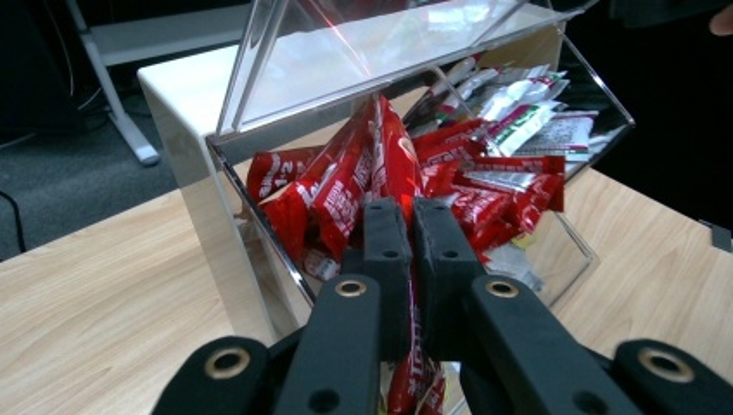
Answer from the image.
Where along the depth axis is point x=547, y=296, counting from the camera, in meters?
Answer:
0.308 m
distance from camera to point x=178, y=194, in meters?
Answer:
0.457 m
depth check: point x=560, y=220 vs point x=71, y=80, which is farther
Answer:
point x=71, y=80
What is the true 3D distance from point x=547, y=296 to point x=571, y=263, in meters?
Answer:
0.044 m
Please report the distance between the lens and point x=99, y=298. Measure in meters.
Answer:
0.352 m
